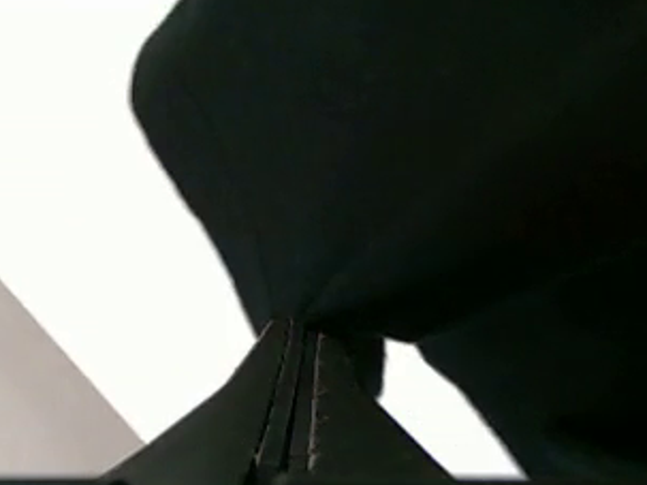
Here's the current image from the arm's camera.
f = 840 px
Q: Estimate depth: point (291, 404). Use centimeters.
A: 10.2 centimeters
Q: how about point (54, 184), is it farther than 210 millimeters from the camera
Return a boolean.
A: true
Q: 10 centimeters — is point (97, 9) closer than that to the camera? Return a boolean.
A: false
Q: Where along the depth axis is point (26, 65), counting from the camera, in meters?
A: 0.244 meters
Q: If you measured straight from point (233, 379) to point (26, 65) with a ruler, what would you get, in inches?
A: 6.6 inches
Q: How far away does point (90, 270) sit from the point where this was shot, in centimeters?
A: 30.1 centimeters
